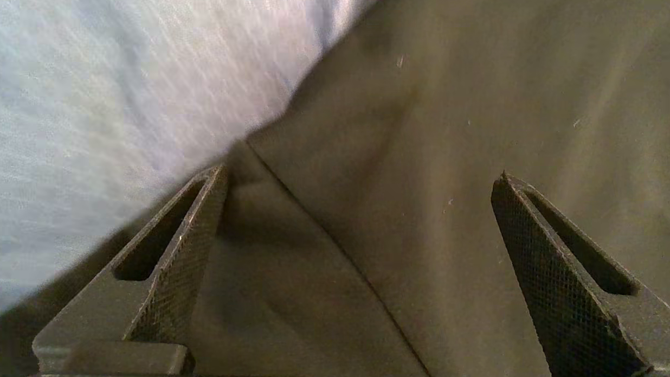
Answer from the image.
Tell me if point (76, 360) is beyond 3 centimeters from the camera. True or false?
True.
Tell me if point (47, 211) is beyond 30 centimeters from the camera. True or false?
False.
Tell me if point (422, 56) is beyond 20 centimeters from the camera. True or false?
False.
